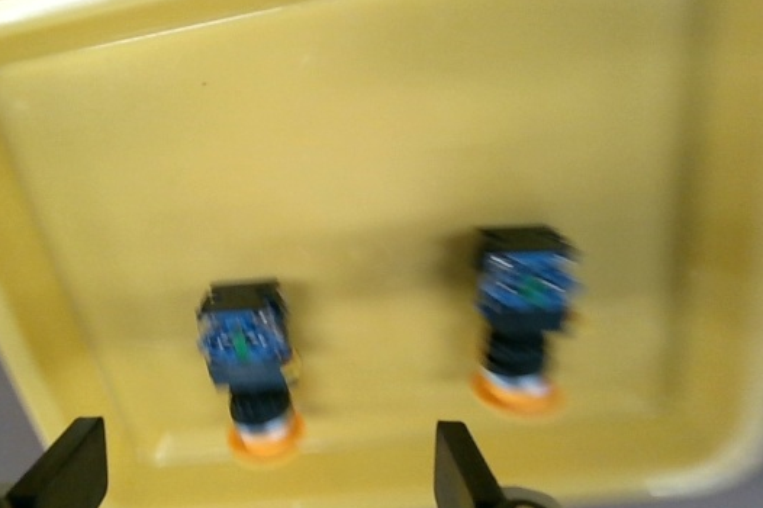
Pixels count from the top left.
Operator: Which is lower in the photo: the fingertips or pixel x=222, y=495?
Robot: pixel x=222, y=495
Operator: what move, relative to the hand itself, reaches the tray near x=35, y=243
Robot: left 4.6 inches; up 1.6 inches; forward 4.0 inches
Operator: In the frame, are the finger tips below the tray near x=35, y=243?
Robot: yes
